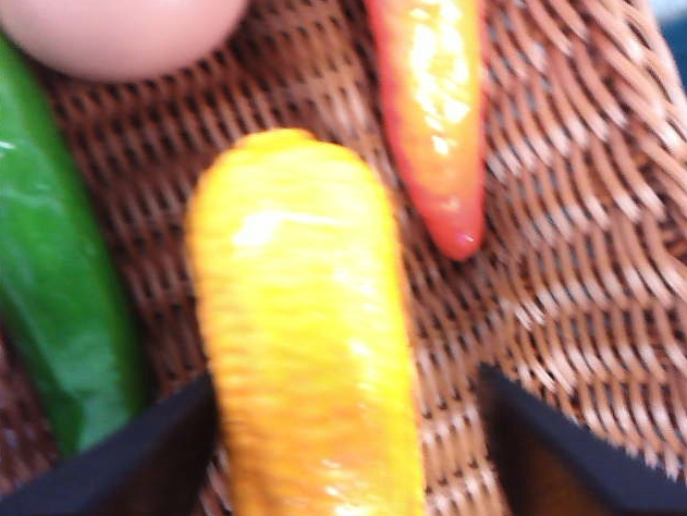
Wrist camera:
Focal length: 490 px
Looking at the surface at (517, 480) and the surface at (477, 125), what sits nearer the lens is the surface at (517, 480).
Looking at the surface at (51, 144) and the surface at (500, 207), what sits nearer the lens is the surface at (51, 144).
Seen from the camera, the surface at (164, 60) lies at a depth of 13.0 centimetres.
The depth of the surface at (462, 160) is 13.3 centimetres.
